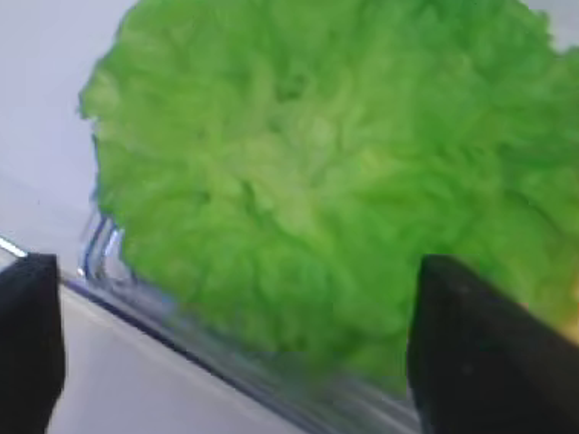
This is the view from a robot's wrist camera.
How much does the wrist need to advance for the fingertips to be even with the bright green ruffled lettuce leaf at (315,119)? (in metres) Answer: The bright green ruffled lettuce leaf at (315,119): 0.102 m.
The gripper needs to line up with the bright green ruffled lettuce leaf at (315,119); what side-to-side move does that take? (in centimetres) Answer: My estimate is 2.3 cm right.
